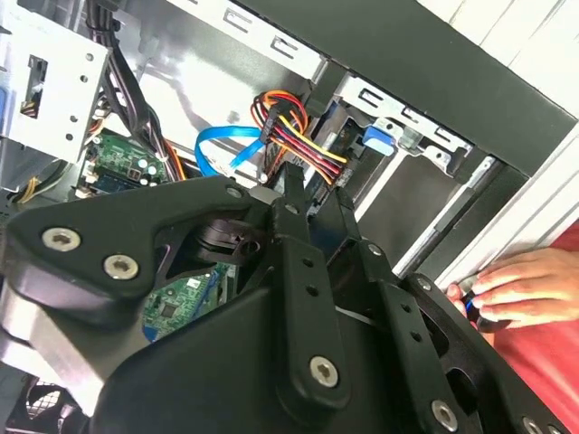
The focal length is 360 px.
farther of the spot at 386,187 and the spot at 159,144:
the spot at 386,187
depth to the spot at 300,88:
0.32 m
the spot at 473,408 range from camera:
0.09 m
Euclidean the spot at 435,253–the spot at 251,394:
0.18 m
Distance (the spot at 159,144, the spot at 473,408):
0.25 m
